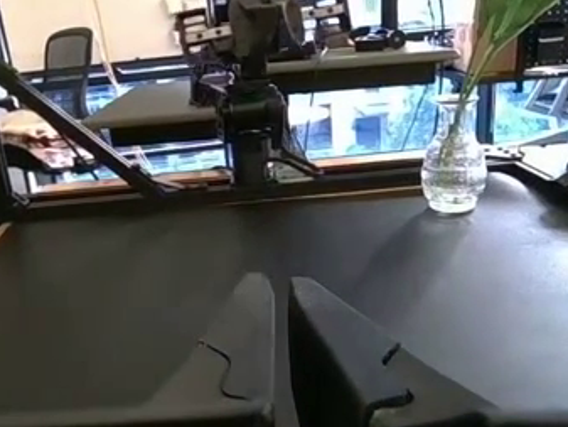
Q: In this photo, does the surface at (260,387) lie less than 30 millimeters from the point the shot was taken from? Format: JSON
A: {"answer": false}
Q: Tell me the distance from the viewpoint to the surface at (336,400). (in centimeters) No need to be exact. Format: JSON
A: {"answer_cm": 7}
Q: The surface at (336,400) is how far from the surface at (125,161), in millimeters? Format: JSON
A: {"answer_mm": 727}
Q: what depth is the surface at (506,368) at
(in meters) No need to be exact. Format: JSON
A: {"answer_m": 0.39}
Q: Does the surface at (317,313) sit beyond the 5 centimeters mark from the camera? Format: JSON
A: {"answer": true}
